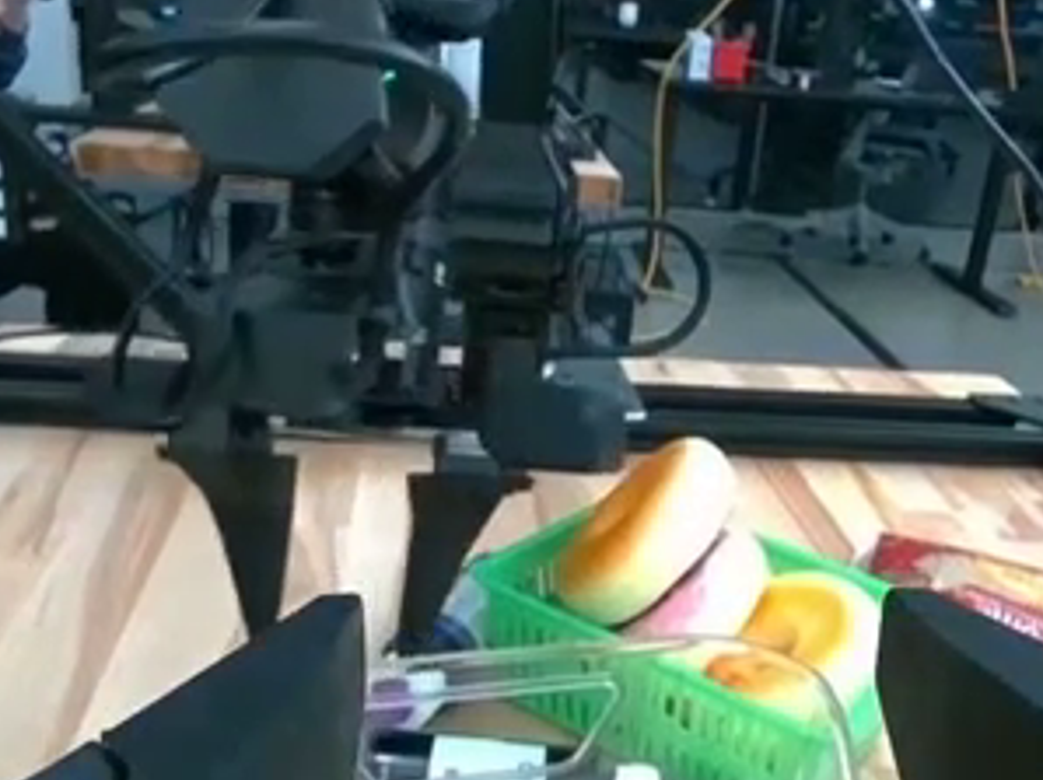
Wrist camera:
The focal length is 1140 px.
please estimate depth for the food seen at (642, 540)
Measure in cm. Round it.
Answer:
The camera is 42 centimetres from the food seen at (642, 540).
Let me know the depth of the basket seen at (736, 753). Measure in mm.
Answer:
That's 382 millimetres.
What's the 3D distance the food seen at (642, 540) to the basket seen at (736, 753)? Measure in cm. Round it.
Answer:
It comes to 8 centimetres.
